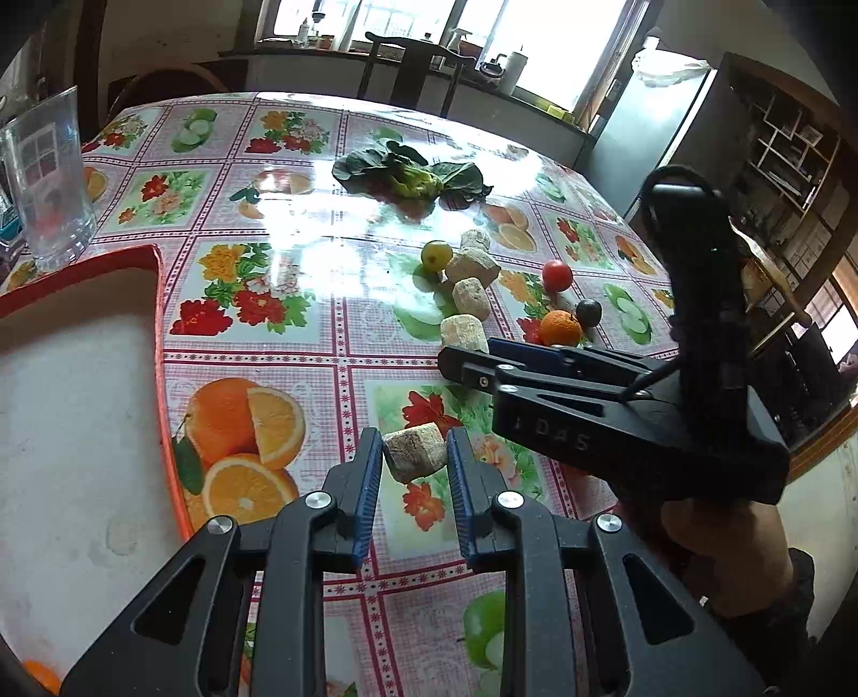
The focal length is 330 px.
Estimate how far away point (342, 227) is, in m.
0.26
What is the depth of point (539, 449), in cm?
10.5
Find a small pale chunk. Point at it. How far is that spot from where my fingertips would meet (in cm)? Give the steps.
Where the fingertips would meet: pixel (411, 438), depth ~ 13.1 cm
Small pale chunk: pixel (460, 330), depth ~ 19.8 cm
Ahead = object depth - fingertip depth = 19.8 - 13.1 = 6.7 cm
Right of the fingertips ~ 2.9 cm
Down from the fingertips ~ -4.8 cm
Total distance = sqrt(ahead**2 + right**2 + down**2) = sqrt(6.7**2 + 2.9**2 + (-4.8)**2) = 8.7 cm
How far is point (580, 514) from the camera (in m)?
0.17
